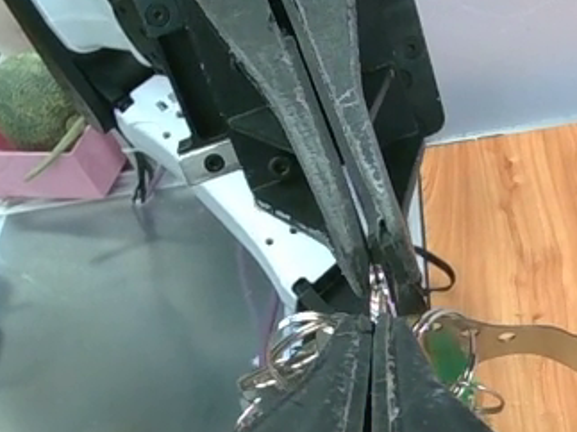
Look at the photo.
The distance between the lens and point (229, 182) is 0.539 metres.
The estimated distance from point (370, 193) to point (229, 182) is 0.389 metres.
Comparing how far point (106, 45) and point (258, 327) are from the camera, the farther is point (258, 327).
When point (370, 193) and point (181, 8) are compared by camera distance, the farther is point (181, 8).
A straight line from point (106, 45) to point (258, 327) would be 0.288 metres long.
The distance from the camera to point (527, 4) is 0.707 metres.
